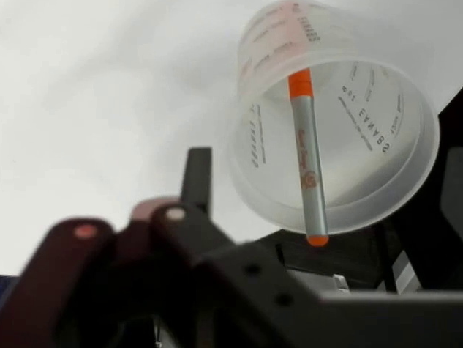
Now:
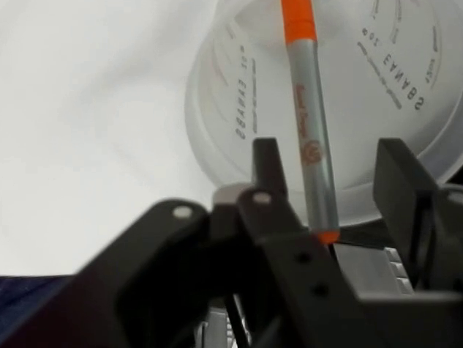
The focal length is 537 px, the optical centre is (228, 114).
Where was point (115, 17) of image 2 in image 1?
[149, 63]
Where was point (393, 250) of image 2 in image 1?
[342, 277]
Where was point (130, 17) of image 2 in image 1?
[161, 64]
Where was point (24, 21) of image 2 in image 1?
[75, 62]
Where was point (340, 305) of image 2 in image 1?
on the gripper
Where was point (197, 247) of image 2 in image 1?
on the gripper
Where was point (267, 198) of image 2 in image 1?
on the gripper
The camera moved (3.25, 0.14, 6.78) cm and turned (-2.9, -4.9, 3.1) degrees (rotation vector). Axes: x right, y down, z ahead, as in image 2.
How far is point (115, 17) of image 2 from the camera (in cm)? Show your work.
In image 1: (149, 63)
Lens distortion: small
Corrected for the turn = (149, 63) rotated by (2.9, 4.9, -3.1) degrees = (192, 39)
Shift in x = 192 - 115 = 77 px
Pixels from centre = 192 - 228 = -36 px
Depth = (focal length * move right - pixels from centre * move ahead) / shift = (537 * 3.25 - (-36) * 6.78) / 77 = (1745.25 - (-244.08)) / 77 = 1989.33 / 77 = 25.8 cm
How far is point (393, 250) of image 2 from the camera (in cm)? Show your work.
In image 1: (342, 277)
Lens distortion: small
Corrected for the turn = (342, 277) rotated by (2.9, 4.9, -3.1) degrees = (397, 243)
Shift in y = 243 - 250 = -7 px, too small to triangulate
Depth by eye ≈ 138.1 cm
